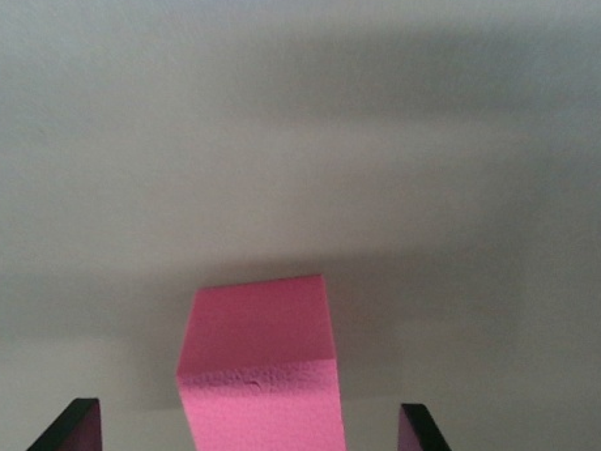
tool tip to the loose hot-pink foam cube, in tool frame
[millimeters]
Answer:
3 mm to the right, 10 mm up, 19 mm forward.
